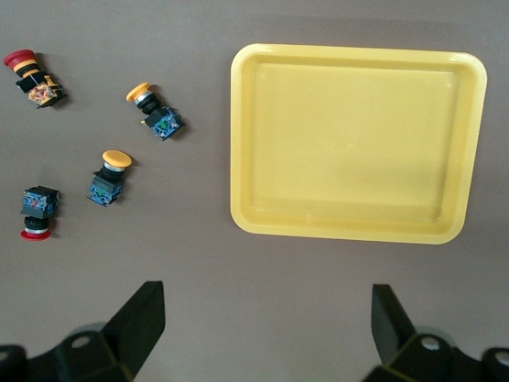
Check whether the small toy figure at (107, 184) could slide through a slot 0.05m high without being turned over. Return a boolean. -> True
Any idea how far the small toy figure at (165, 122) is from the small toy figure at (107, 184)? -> Around 0.128m.
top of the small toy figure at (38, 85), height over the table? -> Around 0.036m.
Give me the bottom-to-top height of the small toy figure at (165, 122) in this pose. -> Around 0.034m.
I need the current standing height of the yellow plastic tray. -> Around 0.027m.
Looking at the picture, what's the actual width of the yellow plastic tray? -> Around 0.330m.
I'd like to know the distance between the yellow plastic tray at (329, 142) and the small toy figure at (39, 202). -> Around 0.438m.
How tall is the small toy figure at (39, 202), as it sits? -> Around 0.032m.
